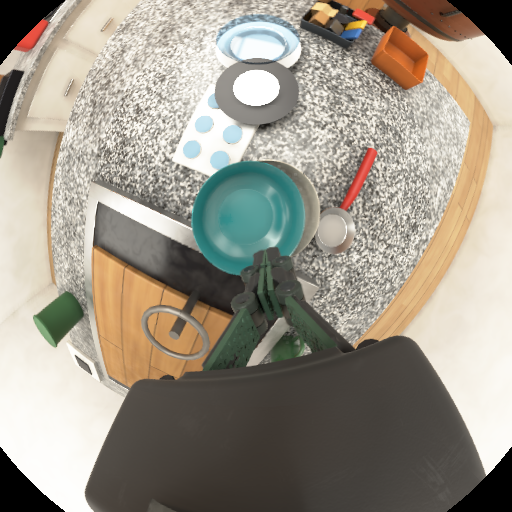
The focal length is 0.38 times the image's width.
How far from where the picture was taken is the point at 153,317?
1.369ft

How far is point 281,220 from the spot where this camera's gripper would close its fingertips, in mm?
185

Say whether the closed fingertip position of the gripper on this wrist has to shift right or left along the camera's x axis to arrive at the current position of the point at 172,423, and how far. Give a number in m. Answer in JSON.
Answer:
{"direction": "left", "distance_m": 0.033}

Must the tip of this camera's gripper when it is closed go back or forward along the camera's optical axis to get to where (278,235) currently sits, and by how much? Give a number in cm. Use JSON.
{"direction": "forward", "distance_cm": 17.2}

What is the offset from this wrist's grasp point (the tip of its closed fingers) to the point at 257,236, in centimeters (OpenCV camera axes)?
(-0.9, -4.5, 17.1)

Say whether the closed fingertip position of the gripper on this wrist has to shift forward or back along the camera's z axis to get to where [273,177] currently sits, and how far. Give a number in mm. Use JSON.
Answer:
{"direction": "forward", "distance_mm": 122}

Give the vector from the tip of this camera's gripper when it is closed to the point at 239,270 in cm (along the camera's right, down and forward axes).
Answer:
(-3.9, 1.3, 14.3)

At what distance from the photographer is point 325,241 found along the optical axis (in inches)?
13.95

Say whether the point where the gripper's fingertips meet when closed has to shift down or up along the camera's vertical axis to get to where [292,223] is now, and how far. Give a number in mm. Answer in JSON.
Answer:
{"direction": "up", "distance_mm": 67}

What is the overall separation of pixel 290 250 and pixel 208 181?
0.172 meters

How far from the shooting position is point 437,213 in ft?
1.094

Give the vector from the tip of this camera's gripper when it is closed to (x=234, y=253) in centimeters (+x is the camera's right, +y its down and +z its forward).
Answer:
(-4.9, -1.5, 16.2)

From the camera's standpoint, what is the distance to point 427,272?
1364 millimetres

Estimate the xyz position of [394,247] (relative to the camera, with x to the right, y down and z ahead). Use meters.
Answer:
(0.330, -0.020, 0.376)

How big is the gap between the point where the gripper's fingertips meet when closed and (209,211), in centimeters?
17.7

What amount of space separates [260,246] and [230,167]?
0.486 ft

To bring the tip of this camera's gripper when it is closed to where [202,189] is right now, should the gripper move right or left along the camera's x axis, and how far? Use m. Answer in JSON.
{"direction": "left", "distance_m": 0.087}

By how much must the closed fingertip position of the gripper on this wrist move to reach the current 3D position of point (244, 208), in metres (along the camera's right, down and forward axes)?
(-0.031, -0.091, 0.149)

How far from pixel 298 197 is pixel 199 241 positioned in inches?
6.71

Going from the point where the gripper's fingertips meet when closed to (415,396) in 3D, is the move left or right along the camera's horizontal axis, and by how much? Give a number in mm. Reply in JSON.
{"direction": "right", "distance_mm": 19}
